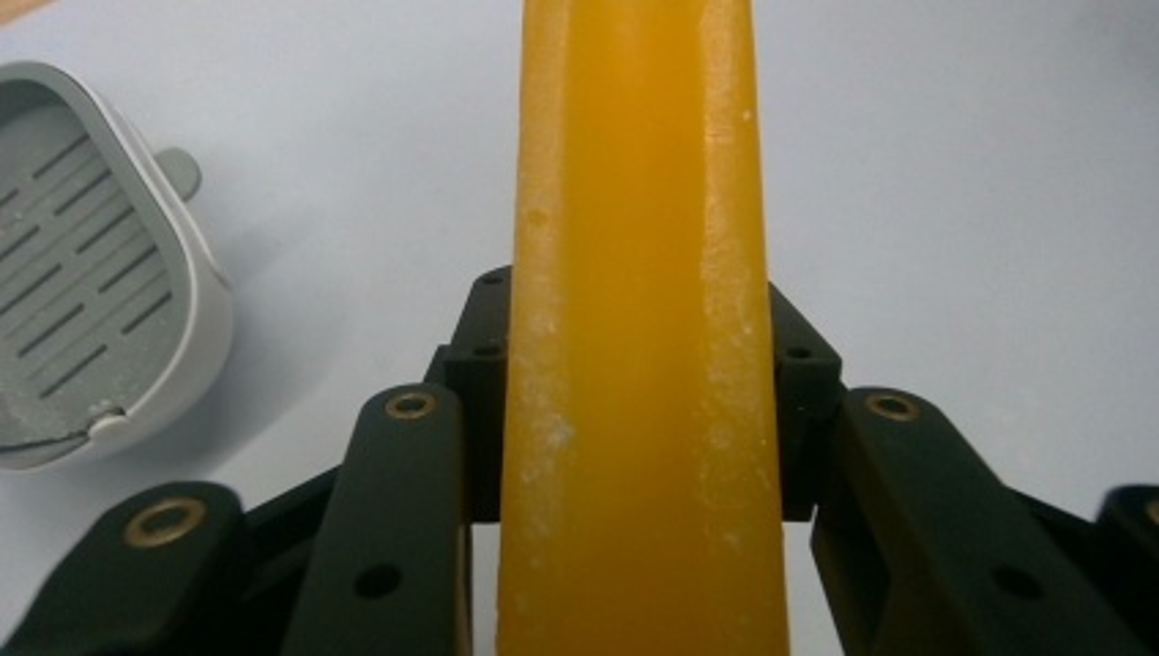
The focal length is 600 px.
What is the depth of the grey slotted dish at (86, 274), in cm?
18.4
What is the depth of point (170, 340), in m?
0.167
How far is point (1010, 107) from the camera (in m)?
0.284
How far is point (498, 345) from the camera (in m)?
0.087
